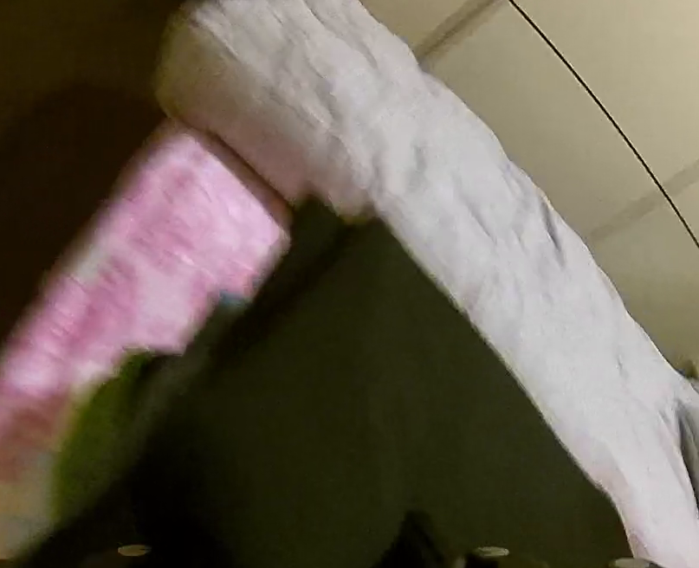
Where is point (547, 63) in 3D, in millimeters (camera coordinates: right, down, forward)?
(635, -721, 1932)

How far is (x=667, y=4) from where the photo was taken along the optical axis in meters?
1.74

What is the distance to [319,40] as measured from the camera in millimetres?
635

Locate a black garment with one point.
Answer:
(325, 377)

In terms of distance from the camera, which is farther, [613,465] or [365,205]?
[613,465]

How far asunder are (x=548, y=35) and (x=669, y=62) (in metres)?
0.42

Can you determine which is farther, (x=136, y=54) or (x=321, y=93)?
(x=136, y=54)

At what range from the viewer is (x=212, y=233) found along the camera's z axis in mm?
552

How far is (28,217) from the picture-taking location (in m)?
1.03

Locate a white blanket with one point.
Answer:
(411, 118)

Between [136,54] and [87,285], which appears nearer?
[87,285]

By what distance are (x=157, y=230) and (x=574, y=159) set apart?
1896 millimetres

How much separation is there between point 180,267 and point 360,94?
10.28 inches

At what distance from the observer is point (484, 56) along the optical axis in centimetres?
194.1

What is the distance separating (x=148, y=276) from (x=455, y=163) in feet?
1.58

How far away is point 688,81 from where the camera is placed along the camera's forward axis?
188.1 centimetres

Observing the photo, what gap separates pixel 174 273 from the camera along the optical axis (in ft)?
1.64

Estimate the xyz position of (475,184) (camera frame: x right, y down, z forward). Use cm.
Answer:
(16.9, -13.6, 85.9)

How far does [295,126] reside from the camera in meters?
0.61
